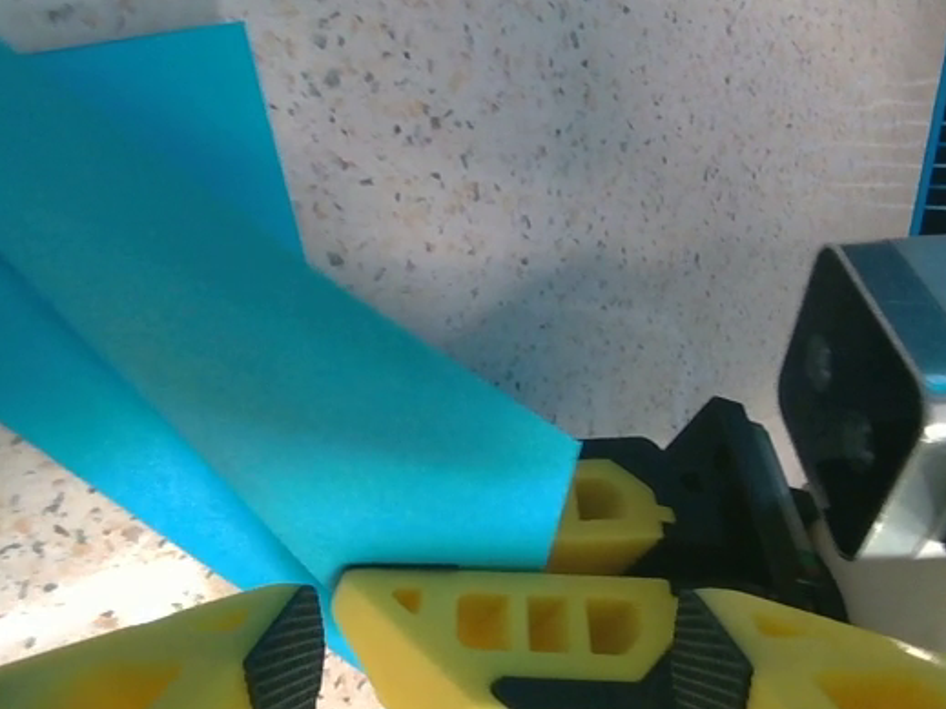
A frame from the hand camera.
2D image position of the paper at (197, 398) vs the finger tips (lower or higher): higher
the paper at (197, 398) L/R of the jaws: left
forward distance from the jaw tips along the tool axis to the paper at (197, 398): 3 centimeters
